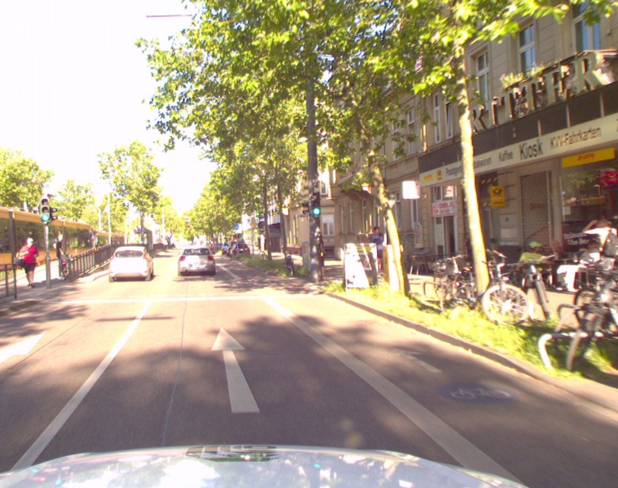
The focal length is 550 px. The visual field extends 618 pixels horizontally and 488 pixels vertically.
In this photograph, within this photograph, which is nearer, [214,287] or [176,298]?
[176,298]

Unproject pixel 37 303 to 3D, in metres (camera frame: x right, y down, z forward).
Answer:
(-7.35, 1.58, 13.94)

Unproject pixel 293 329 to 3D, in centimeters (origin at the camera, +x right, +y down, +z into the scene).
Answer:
(-34, 144, 946)

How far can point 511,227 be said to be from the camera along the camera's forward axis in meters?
18.6

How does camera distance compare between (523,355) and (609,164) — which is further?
(609,164)

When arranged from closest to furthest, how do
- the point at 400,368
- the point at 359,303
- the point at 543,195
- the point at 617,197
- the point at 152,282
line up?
the point at 400,368
the point at 359,303
the point at 617,197
the point at 543,195
the point at 152,282

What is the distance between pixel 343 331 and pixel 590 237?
9056 mm

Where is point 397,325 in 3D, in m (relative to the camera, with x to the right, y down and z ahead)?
(1.43, 1.39, 9.86)

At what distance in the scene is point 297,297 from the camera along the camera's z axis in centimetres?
1509

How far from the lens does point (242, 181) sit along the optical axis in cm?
2723

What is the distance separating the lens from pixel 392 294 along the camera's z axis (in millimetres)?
13420

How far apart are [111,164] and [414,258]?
3102 cm

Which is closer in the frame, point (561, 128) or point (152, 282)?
point (561, 128)

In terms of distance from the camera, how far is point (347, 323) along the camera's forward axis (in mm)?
10359

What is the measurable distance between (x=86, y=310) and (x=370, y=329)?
22.6ft

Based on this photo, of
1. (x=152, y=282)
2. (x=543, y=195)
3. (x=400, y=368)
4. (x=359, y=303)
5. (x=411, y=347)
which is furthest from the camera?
(x=152, y=282)

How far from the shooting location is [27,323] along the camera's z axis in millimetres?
10134

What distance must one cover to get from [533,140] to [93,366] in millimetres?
11707

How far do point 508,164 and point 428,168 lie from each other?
4.76 metres

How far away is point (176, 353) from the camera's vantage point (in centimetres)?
736

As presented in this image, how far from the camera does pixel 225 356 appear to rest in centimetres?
727

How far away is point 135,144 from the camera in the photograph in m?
48.1

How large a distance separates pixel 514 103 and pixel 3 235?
21168 millimetres
